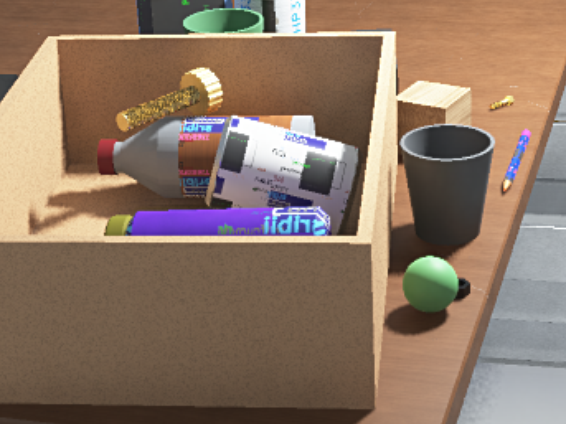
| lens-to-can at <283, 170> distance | 47.0 inches |
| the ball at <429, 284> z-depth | 43.6 inches |
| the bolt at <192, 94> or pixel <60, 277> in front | pixel <60, 277> |
